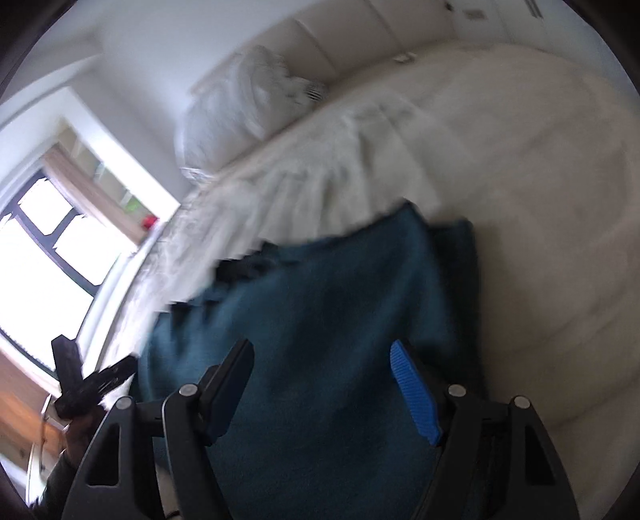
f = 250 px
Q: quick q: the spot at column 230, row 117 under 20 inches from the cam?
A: No.
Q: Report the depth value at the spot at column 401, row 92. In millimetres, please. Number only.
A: 484
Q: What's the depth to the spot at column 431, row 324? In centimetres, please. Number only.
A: 13.4
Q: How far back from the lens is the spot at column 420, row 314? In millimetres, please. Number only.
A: 144
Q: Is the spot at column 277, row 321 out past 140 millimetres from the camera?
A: Yes.
